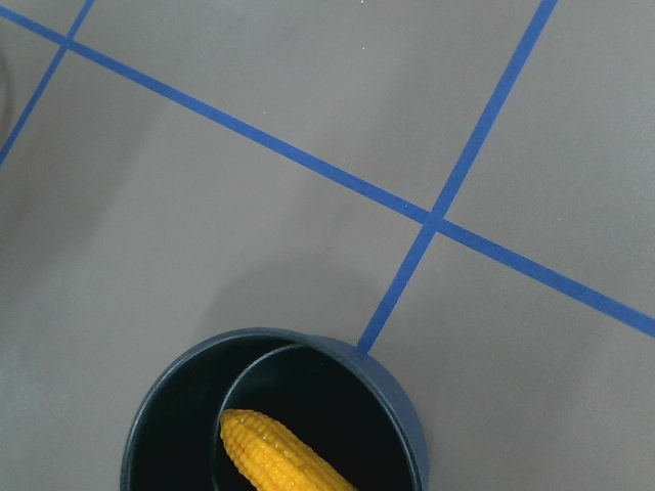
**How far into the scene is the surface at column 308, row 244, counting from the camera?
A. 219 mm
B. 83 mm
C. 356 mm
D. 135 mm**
C. 356 mm

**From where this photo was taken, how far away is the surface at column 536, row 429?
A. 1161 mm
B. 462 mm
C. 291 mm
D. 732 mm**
C. 291 mm

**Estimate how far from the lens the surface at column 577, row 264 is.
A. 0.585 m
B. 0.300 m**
B. 0.300 m

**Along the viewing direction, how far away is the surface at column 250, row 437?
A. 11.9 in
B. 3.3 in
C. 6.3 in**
A. 11.9 in

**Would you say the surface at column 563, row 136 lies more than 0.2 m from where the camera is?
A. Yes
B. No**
A. Yes

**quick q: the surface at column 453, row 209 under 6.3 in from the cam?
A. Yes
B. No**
B. No

